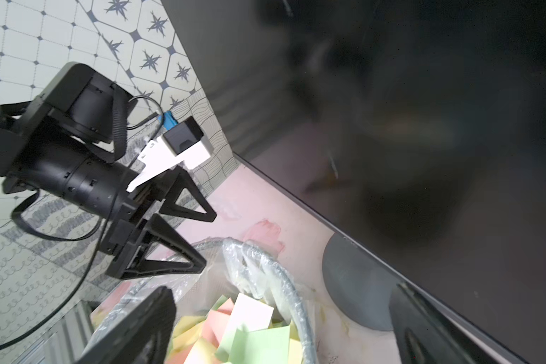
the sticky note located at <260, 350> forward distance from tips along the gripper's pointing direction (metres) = 0.091
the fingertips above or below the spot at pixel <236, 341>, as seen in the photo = above
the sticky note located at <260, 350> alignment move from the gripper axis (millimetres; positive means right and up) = -23, -216
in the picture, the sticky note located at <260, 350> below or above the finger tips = below
